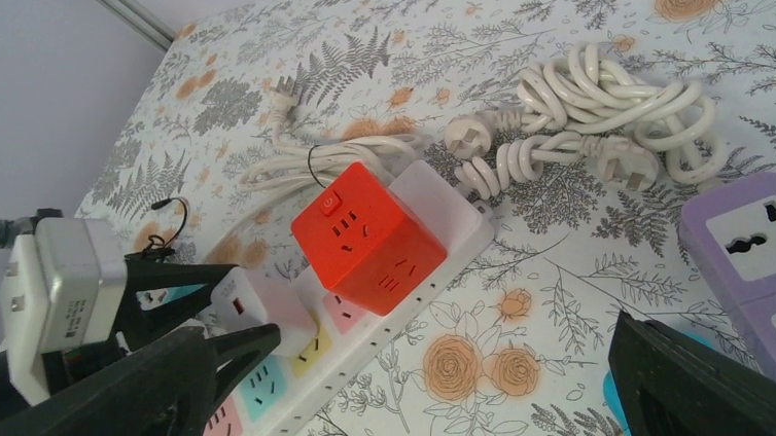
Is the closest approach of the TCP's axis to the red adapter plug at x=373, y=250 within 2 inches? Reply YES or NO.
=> NO.
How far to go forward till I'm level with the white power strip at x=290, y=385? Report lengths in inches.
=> 5.2
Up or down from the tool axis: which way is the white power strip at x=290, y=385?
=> down
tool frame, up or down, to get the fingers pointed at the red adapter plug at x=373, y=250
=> down
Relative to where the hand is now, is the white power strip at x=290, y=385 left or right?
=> left
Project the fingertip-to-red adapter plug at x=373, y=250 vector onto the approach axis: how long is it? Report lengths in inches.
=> 4.9
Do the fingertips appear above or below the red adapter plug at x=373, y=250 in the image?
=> Below.
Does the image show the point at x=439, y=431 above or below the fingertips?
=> Below.
